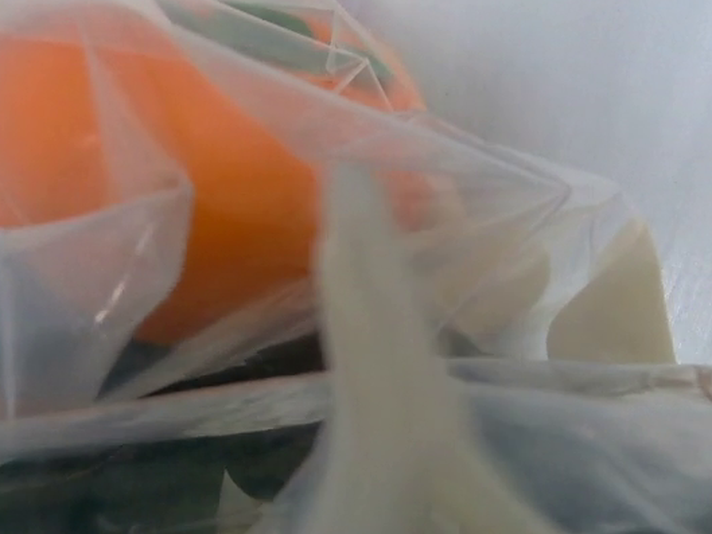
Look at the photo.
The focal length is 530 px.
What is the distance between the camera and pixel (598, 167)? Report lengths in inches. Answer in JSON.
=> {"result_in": 5.4}
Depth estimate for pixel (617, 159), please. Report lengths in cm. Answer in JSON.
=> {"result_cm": 13.6}
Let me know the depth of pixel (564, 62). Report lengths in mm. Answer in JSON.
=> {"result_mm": 135}
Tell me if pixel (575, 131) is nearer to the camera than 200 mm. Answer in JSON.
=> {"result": true}
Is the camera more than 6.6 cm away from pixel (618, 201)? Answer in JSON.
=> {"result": true}
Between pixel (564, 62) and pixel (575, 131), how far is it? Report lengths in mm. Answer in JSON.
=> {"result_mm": 17}
